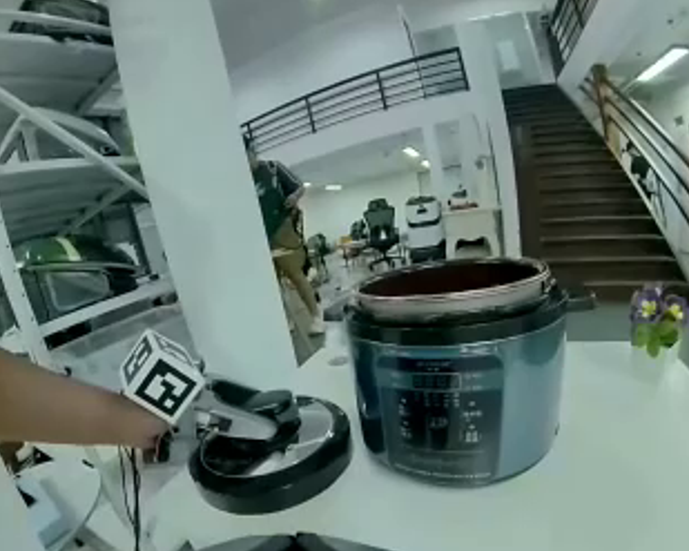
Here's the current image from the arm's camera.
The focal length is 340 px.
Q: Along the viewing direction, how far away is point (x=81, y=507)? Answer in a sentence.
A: Point (x=81, y=507) appears at a camera distance of 454 millimeters.
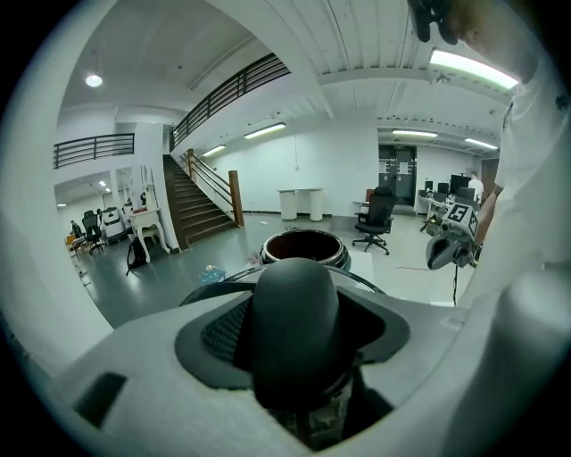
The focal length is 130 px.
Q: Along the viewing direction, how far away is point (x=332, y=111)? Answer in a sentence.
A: Point (x=332, y=111) appears at a camera distance of 2405 millimeters.
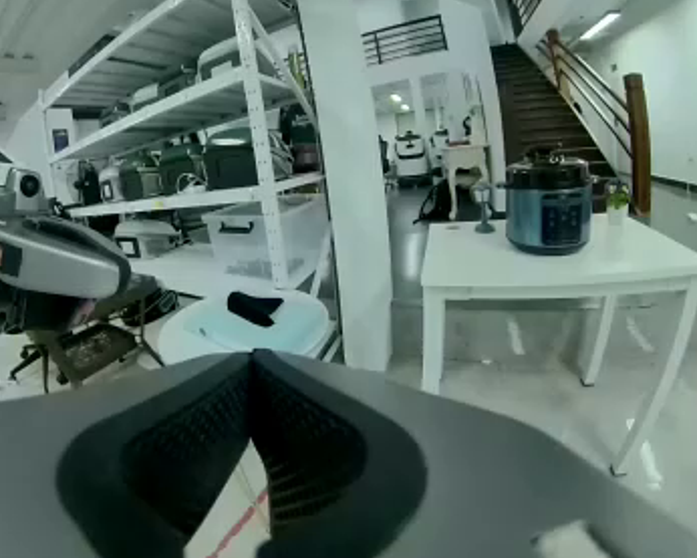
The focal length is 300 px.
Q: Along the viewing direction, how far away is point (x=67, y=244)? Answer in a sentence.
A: Point (x=67, y=244) appears at a camera distance of 131 millimeters.
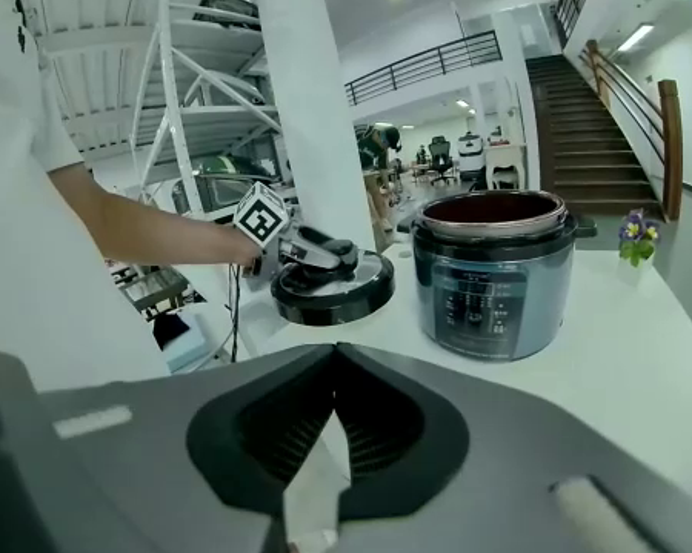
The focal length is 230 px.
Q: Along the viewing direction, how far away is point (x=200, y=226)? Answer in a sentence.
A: Point (x=200, y=226) appears at a camera distance of 350 millimeters.
